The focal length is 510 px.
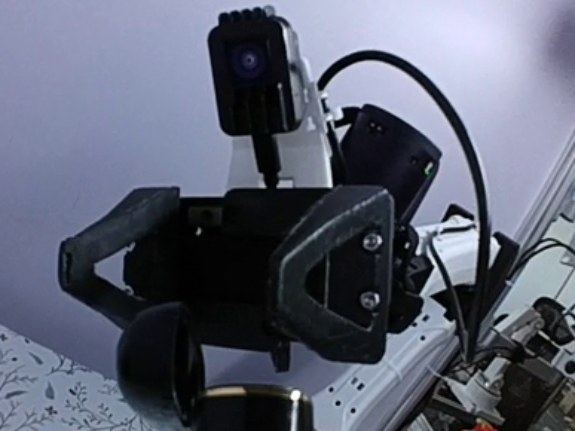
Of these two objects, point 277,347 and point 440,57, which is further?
point 440,57

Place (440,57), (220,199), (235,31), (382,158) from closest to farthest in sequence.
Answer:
1. (235,31)
2. (220,199)
3. (382,158)
4. (440,57)

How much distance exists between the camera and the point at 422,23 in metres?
0.634

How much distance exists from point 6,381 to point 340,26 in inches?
23.65

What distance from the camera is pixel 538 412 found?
2.155m

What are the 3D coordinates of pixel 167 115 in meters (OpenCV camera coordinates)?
(-0.150, -0.126, 0.615)

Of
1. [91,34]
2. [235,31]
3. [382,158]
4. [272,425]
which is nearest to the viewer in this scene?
[272,425]

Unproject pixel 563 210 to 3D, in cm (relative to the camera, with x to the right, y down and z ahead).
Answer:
(43.9, -0.9, 72.5)

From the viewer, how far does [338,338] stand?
0.544ft

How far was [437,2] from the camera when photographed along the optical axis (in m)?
0.630

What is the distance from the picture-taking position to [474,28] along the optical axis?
64.7cm

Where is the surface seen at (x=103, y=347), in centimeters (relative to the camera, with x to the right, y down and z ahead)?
(-26.4, 19.0, 68.0)

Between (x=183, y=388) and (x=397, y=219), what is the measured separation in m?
0.216

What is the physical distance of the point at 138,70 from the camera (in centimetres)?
59.5

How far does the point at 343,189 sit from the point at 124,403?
1.783 feet

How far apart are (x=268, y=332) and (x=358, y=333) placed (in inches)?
1.61

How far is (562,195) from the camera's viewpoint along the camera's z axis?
716mm

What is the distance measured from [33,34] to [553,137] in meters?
0.756

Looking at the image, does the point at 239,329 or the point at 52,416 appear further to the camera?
the point at 52,416

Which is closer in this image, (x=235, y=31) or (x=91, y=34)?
(x=235, y=31)

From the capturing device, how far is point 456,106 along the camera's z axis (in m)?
0.672

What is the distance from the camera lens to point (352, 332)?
173mm

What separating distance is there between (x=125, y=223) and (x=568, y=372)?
0.856 m
